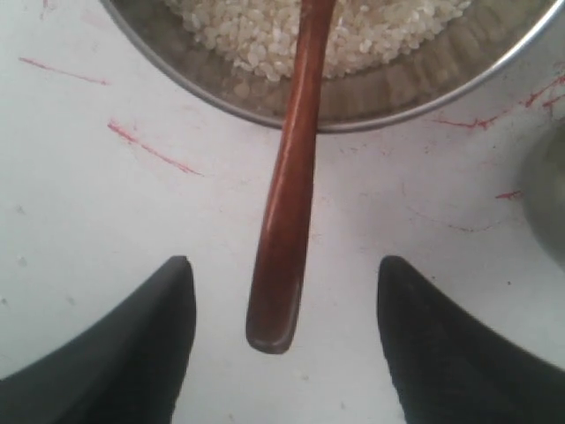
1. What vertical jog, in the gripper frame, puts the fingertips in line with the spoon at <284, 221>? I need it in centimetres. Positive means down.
-2.3
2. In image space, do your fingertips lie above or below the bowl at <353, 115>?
below
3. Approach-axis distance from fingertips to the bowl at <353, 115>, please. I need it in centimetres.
3.3
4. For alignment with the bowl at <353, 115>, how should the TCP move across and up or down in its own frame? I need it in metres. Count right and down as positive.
[0.021, -0.049]
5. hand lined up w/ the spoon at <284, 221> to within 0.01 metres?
no
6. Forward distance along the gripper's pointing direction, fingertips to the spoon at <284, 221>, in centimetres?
1.2
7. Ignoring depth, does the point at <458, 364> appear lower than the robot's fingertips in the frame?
yes
